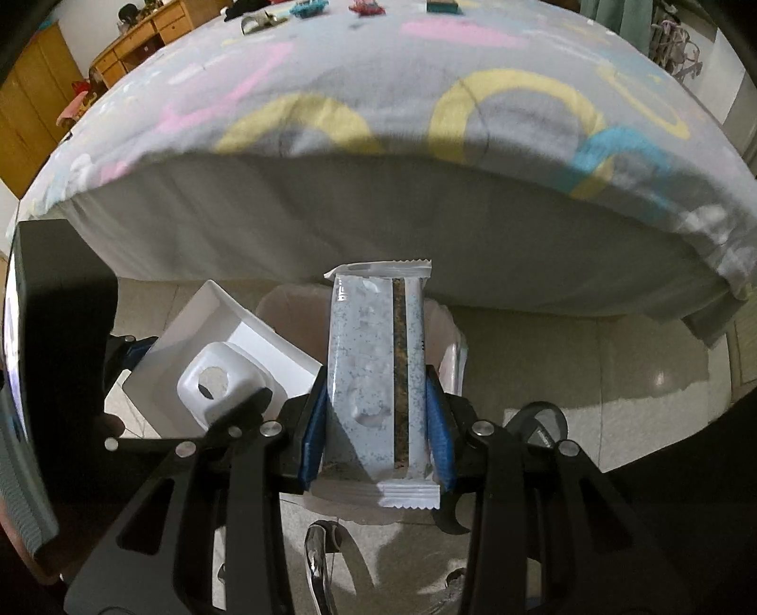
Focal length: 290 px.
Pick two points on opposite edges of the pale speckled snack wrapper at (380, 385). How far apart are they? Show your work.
True size: about 3.5 cm
Opposite edges: (328, 387), (424, 384)
Apparent size = sqrt((424 - 328)^2 + (387 - 384)^2) = 96 px
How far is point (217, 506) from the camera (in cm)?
5.6
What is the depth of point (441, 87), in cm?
11.3
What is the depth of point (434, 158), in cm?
12.9
